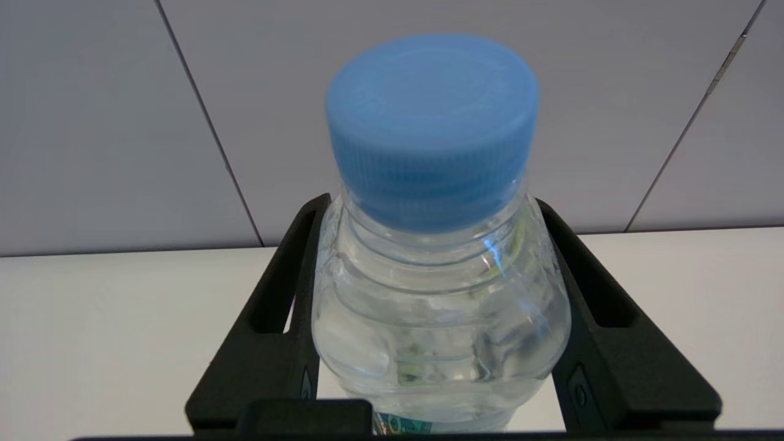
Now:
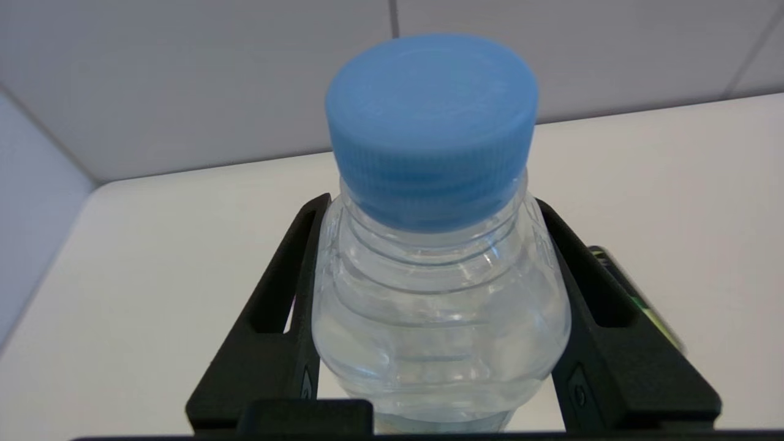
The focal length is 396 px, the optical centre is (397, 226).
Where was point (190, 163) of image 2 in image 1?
[9, 250]
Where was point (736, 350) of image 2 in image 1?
out of view
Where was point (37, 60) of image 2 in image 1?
out of view
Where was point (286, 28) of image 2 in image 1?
[82, 128]
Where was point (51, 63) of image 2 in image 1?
out of view
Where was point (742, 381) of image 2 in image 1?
out of view
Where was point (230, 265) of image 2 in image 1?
out of view
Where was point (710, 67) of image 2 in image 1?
[604, 200]
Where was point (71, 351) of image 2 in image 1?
out of view
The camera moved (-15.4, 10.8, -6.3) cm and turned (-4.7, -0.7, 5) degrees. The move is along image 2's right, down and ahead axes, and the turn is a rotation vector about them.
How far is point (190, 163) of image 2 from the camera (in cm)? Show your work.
Match in image 1: (9, 250)
Lens distortion: small
With the camera's turn undone = (9, 250) rotated by (4.7, 0.7, -5) degrees = (22, 250)
Shift in x = 22 - 190 = -168 px
Pixels from centre = 22 - 397 = -375 px
Depth = (focal length * move right - pixels from centre * move ahead) / shift = (396 * (-15.4) - (-375) * (-6.3)) / (-168) = (-6098.4 - 2362.5) / (-168) = -8460.9 / (-168) = 50.4 cm
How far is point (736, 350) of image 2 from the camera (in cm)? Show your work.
Match in image 1: out of view, so can't triangulate
Depth: about 30.9 cm
